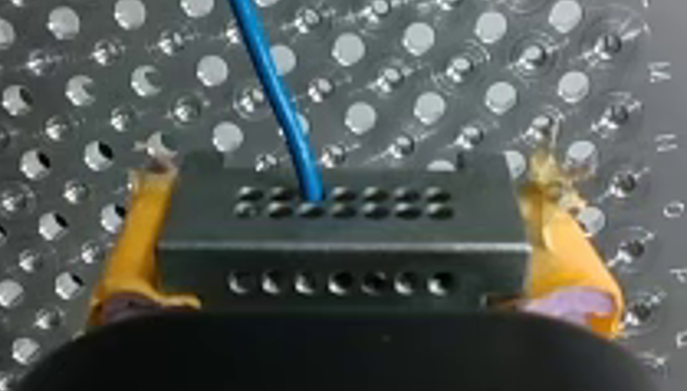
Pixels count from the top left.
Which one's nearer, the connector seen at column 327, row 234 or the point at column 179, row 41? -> The connector seen at column 327, row 234
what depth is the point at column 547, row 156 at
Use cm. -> 27.3 centimetres
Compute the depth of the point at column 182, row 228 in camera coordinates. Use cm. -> 11.9 centimetres
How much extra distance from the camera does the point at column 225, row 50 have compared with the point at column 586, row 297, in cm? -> 15.8 centimetres
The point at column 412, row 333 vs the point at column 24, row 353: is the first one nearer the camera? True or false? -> True
